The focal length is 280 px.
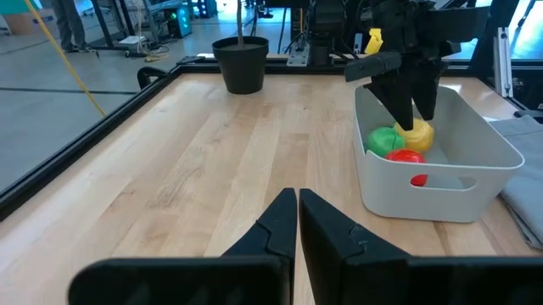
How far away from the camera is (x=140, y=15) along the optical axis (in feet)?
13.152

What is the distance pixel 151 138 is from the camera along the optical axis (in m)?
0.464

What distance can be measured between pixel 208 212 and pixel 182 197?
0.044 m

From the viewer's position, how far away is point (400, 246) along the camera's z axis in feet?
0.898

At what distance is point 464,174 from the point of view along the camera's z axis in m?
0.245

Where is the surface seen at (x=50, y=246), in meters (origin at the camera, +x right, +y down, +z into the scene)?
(-0.241, 0.098, 0.293)

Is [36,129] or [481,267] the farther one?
[36,129]

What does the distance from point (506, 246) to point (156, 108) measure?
0.580 m

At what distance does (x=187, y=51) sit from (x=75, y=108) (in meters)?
1.654

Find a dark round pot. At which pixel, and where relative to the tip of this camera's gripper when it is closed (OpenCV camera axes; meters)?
(242,63), offset (-0.073, -0.204, 0.441)

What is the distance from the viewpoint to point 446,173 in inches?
9.71

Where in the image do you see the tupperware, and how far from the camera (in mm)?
(441, 191), 263 mm

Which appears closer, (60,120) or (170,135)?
(170,135)

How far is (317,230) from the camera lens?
0.078 m

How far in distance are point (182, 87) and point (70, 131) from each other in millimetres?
2157

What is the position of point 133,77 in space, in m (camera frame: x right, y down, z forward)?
(-1.650, -0.916, 3.214)

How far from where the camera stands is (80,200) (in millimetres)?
347

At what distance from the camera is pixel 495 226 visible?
0.941 feet
